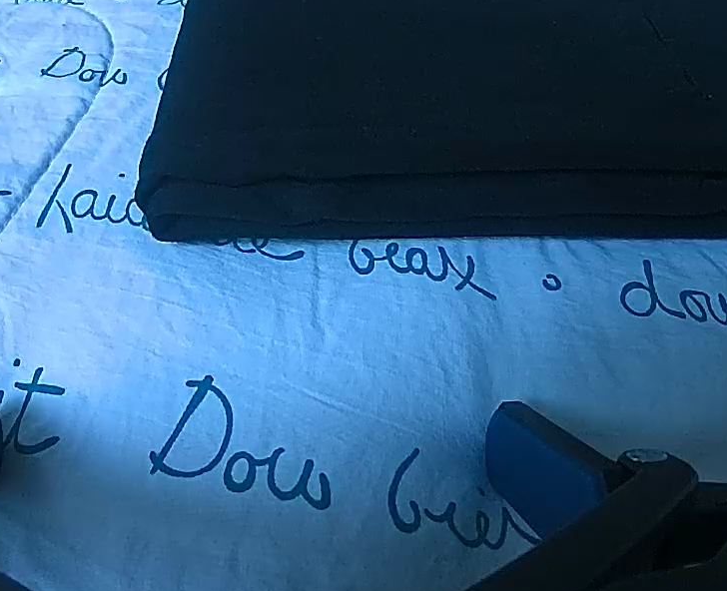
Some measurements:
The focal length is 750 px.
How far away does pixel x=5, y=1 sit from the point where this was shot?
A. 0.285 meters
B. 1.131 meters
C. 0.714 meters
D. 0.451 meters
A
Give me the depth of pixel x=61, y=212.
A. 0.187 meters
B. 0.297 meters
A
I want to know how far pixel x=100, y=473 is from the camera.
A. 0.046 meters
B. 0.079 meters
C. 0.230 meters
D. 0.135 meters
D
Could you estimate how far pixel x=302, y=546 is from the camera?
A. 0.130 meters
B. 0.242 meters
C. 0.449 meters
A
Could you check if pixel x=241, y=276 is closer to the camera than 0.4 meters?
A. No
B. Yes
B
